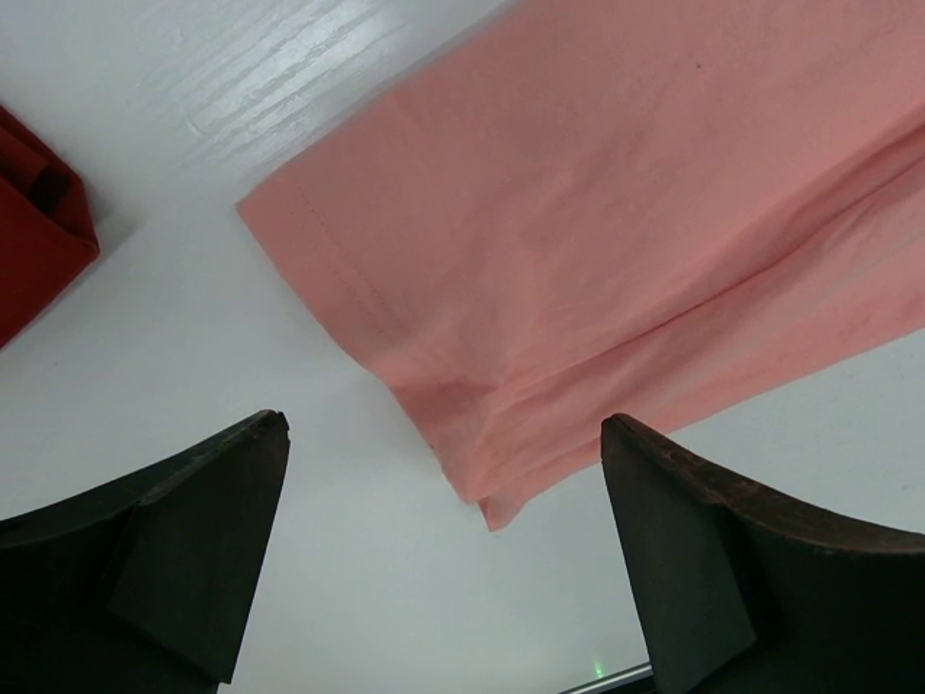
measured fingertip distance to the dark red cloth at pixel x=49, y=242: 14.1 cm
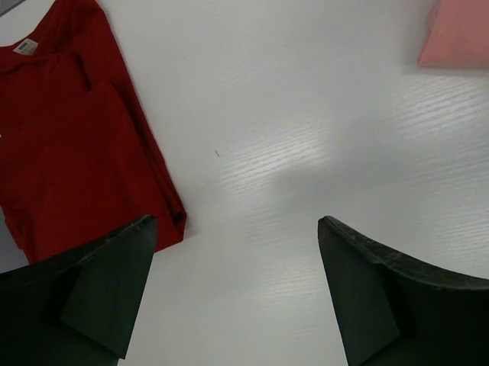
measured fingertip distance to the pink cloth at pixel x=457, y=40: 21.0 cm
